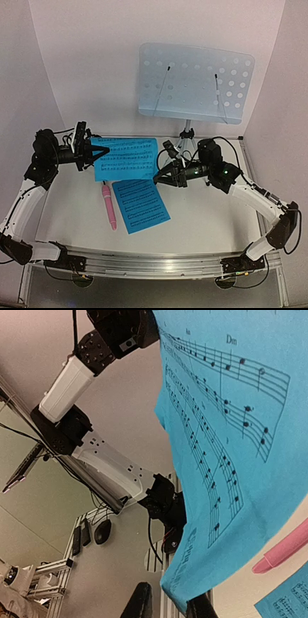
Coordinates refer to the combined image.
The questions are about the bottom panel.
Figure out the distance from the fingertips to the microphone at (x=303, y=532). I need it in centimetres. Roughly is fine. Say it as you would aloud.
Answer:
forty-one centimetres
